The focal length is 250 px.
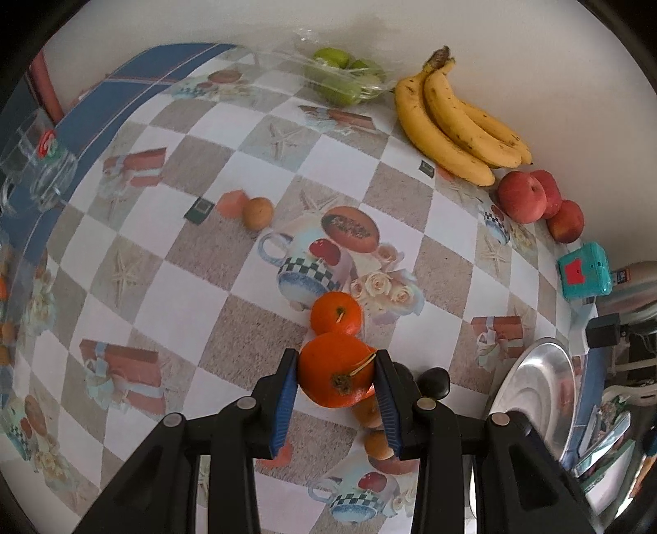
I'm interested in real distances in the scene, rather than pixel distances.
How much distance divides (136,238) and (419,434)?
0.804 ft

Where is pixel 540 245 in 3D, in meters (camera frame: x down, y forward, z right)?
(-0.067, 0.291, 0.324)

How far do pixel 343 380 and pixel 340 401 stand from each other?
0.039ft

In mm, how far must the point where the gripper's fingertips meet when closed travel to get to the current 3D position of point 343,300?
52

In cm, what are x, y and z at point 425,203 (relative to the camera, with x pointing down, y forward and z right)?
(-8.9, 24.1, 9.7)

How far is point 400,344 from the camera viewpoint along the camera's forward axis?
0.20 metres

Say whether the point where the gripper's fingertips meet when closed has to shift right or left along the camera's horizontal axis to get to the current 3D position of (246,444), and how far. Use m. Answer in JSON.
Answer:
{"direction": "left", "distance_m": 0.025}

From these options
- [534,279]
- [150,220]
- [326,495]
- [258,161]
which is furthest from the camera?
[534,279]

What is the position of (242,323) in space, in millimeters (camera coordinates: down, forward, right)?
(26, 180, -67)

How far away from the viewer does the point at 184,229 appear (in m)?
0.18

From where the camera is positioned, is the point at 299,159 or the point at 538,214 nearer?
the point at 299,159

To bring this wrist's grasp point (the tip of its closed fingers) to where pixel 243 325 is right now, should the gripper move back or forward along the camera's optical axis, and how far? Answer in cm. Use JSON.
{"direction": "forward", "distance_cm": 4.9}

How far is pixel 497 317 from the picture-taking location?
234mm

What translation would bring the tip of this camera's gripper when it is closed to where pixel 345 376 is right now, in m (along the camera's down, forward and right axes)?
(0.001, -0.030, 0.005)

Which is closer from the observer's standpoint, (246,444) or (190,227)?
(246,444)

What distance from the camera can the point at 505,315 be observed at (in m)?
0.24

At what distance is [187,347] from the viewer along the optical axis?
16.5 centimetres

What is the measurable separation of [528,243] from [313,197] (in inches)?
12.08

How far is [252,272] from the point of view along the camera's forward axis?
191mm

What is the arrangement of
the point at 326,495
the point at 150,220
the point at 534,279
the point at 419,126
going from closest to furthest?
1. the point at 326,495
2. the point at 150,220
3. the point at 419,126
4. the point at 534,279

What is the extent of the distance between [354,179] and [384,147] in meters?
0.07

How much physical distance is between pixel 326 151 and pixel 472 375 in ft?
0.88

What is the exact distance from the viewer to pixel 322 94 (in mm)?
254

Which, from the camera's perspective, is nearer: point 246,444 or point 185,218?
point 246,444

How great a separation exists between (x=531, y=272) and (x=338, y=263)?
10.77 inches

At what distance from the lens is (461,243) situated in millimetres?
241

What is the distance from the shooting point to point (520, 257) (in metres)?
0.27
